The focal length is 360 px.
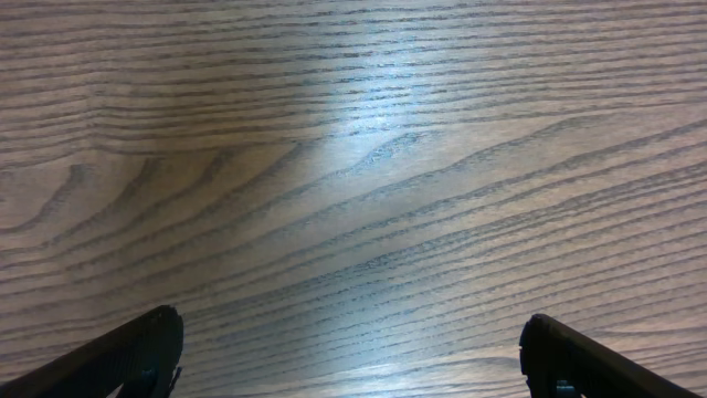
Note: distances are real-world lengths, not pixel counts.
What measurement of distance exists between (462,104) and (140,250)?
160 millimetres

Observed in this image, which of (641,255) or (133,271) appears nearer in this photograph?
(133,271)

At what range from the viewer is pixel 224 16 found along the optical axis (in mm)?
145

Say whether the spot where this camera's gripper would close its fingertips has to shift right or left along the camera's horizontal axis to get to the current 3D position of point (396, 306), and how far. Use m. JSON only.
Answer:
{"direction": "right", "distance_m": 0.022}

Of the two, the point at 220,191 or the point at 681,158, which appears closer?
the point at 220,191

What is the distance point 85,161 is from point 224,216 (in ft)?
0.200

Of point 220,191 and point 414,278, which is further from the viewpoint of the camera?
point 414,278

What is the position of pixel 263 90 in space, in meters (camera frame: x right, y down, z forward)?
(-0.039, -0.047, 0.153)

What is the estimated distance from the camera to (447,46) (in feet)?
0.521

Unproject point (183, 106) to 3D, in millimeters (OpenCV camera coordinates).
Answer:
(-72, -39, 150)

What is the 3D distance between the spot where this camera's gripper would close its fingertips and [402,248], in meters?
0.085

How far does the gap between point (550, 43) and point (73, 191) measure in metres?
0.222

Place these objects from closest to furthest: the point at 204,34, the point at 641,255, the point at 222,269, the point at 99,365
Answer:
the point at 99,365 → the point at 204,34 → the point at 222,269 → the point at 641,255

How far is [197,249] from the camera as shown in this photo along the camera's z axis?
6.44 inches

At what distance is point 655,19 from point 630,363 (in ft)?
0.583

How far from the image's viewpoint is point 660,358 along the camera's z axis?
211 millimetres

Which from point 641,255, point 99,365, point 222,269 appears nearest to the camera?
point 99,365

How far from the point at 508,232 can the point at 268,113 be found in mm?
130

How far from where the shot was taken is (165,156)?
0.154 metres

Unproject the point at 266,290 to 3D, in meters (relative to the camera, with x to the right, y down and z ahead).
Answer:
(-0.042, 0.043, 0.172)

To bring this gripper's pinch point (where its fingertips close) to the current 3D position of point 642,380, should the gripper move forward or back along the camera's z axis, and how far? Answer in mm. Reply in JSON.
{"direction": "back", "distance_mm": 34}

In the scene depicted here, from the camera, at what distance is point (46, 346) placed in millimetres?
164

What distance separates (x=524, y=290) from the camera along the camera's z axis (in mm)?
189

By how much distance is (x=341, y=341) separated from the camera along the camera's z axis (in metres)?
0.182

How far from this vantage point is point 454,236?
178 mm

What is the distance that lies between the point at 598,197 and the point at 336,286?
14.2cm

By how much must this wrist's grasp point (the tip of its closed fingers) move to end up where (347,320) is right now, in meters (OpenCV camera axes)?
(-0.003, 0.027, 0.085)
